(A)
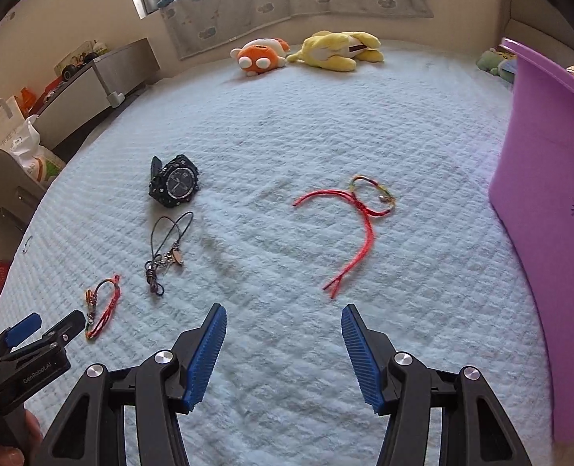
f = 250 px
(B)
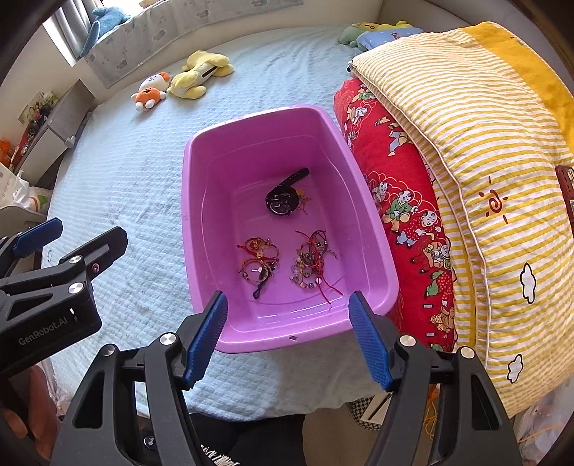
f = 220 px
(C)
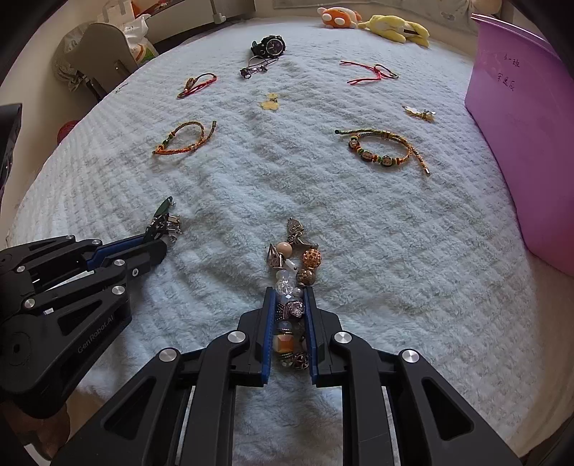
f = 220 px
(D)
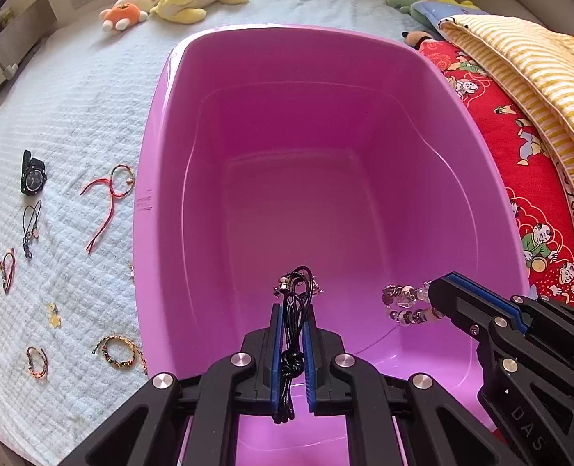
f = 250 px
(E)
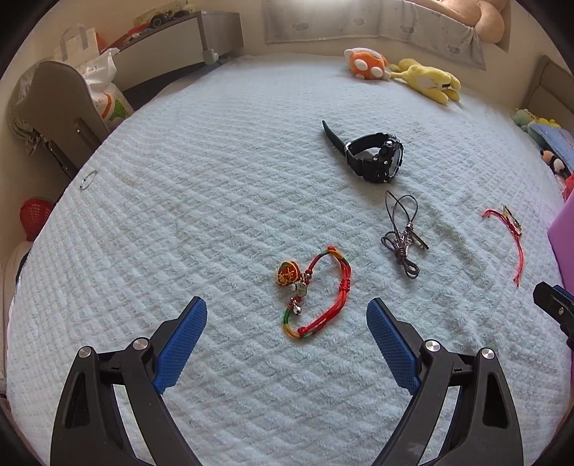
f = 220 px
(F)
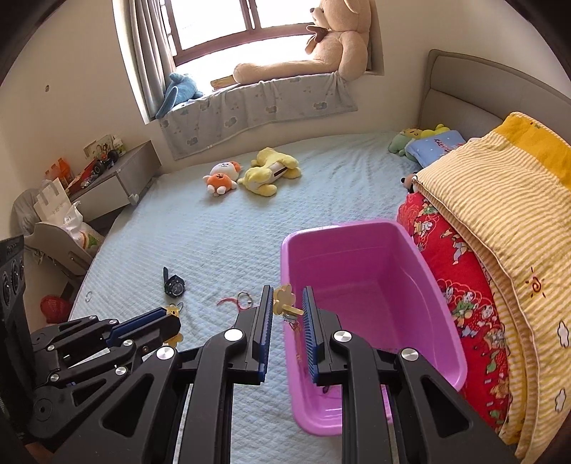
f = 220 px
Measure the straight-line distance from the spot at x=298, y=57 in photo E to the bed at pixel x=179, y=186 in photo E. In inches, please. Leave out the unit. 32.4
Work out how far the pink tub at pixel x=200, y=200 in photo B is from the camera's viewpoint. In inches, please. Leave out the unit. 13.1
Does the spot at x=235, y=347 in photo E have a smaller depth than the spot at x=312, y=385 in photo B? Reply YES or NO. YES.
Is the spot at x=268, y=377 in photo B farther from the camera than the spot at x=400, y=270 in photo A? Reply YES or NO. YES.
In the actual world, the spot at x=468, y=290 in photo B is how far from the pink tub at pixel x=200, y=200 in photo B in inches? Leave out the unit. 15.7
